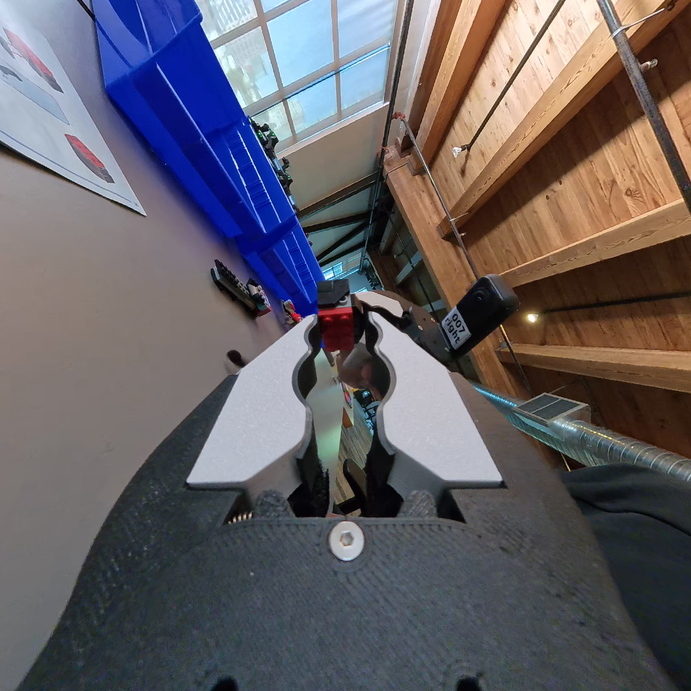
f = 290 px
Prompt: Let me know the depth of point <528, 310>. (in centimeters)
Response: 417.2 centimeters

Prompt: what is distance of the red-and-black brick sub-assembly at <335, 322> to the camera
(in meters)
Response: 0.135 meters

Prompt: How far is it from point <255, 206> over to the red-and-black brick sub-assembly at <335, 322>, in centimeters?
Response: 38.6 centimeters

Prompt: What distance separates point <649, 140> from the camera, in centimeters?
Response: 206.4 centimeters

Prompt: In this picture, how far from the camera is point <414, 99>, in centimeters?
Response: 391.1 centimeters

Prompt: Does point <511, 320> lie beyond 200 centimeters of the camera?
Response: Yes

